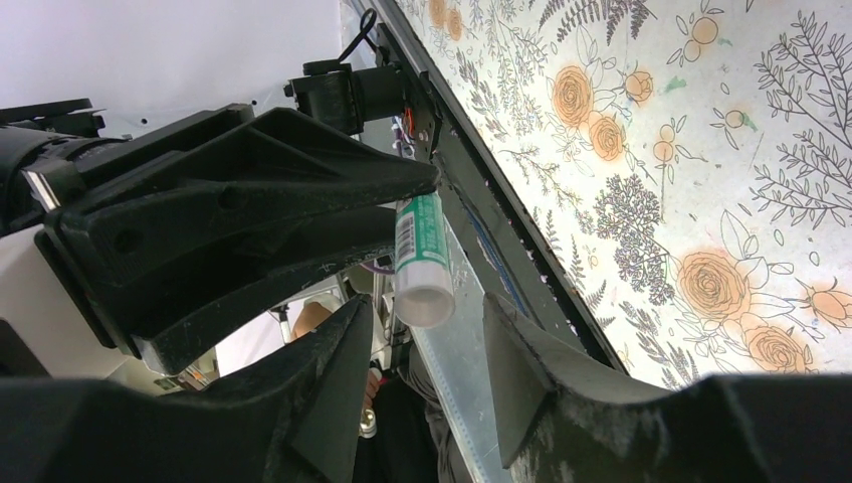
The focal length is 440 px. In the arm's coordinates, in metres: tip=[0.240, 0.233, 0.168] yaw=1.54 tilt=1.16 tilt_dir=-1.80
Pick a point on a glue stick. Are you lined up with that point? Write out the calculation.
Glue stick: pixel (424, 301)
Going straight down, the gripper lands at: (752, 190)
Gap right in the picture ≈ 0.008 m (as if seen from straight overhead; perspective puts the point's pixel left of the landing spot)
Gap up in the picture ≈ 0.008 m (as if seen from straight overhead; perspective puts the point's pixel below the landing spot)
Picture right, in the arm's axes = (cos(yaw), sin(yaw)) = (cos(1.54), sin(1.54)) = (0.031, 1.000)
Picture up, in the arm's axes = (-sin(yaw), cos(yaw)) = (-1.000, 0.031)
Move = gap right × picture right + gap up × picture up = 0.008 × (0.031, 1.000) + 0.008 × (-1.000, 0.031) = (-0.008, 0.008) m
Goal = tip + move = (0.240, 0.233) + (-0.008, 0.008) = (0.232, 0.241) m
Length of the move = √((-0.008)² + 0.008²) = 0.011 m
Lined up (within 0.02 m)? 0.011 < 0.02, so yes
